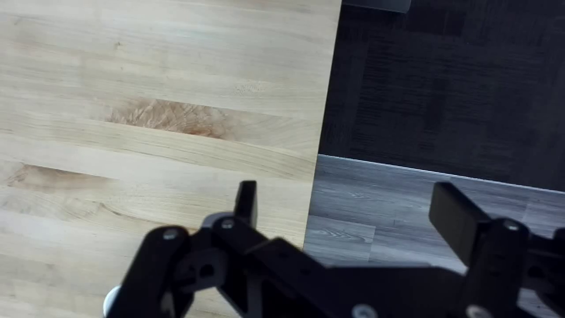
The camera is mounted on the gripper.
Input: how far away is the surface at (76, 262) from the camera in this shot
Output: 530mm
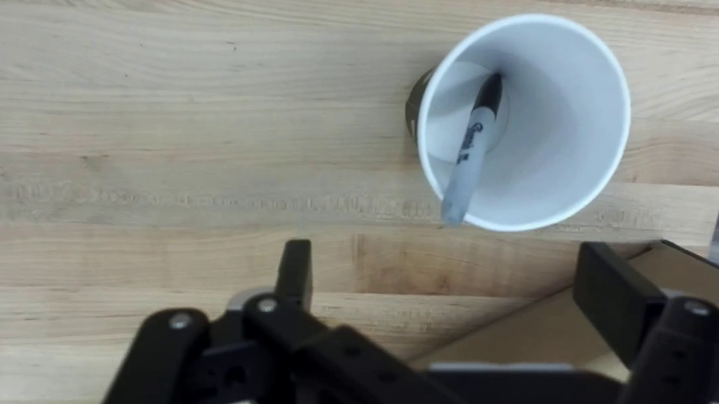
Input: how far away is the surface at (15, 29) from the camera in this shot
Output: 271mm
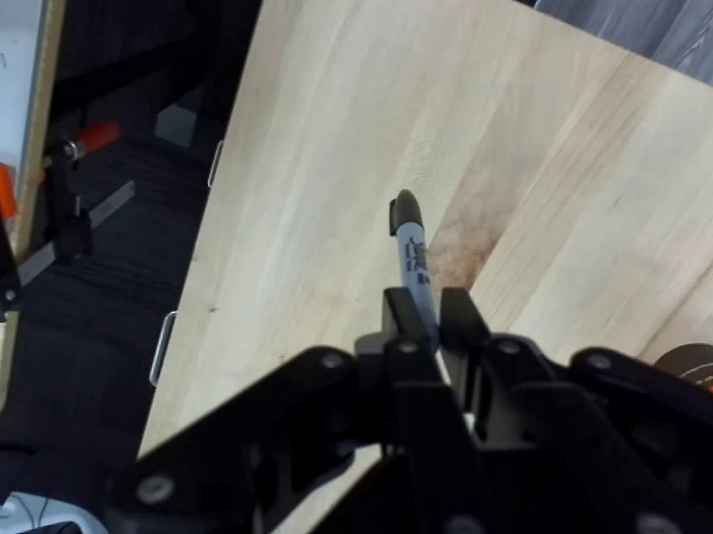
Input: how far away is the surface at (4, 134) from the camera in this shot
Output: 337mm
